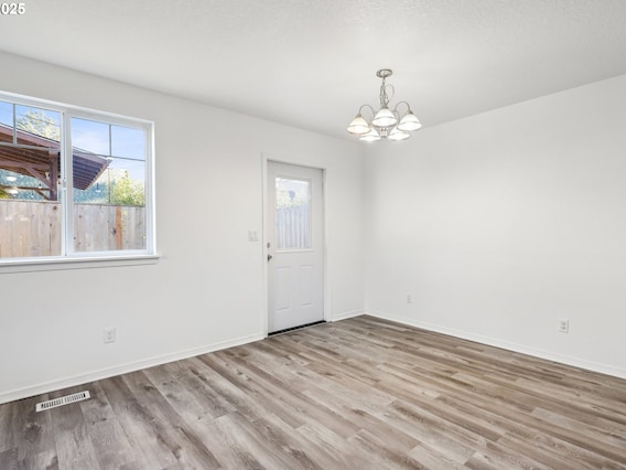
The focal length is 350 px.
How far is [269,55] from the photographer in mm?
2598

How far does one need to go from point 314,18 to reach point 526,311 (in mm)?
3298

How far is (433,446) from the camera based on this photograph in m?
2.00

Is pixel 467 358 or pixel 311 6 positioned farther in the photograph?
pixel 467 358

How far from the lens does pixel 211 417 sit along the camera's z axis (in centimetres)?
239

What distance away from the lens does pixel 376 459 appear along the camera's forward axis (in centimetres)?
191

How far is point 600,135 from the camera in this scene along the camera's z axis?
296cm

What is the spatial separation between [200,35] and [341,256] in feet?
10.7

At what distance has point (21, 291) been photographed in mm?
2710

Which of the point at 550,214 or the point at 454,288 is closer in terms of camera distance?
the point at 550,214

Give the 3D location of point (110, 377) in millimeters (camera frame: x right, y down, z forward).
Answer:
(-1725, 1221, 3044)

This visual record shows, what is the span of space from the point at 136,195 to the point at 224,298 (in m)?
1.35

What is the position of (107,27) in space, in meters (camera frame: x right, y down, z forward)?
(-1.31, -1.32, 2.27)

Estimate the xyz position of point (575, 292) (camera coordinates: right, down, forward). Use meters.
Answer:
(2.44, 0.54, 3.11)

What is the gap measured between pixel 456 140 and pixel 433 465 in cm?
337

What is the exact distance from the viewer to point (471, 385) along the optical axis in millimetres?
2766

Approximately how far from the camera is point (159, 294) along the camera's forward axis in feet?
11.0

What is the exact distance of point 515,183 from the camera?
351 centimetres

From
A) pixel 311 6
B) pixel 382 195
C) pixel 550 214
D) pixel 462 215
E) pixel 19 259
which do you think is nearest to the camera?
pixel 311 6

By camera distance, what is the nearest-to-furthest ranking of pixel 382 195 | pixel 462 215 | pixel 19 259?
1. pixel 19 259
2. pixel 462 215
3. pixel 382 195

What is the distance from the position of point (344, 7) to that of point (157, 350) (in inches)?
126

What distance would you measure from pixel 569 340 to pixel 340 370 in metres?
2.17

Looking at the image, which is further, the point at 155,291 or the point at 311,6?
the point at 155,291
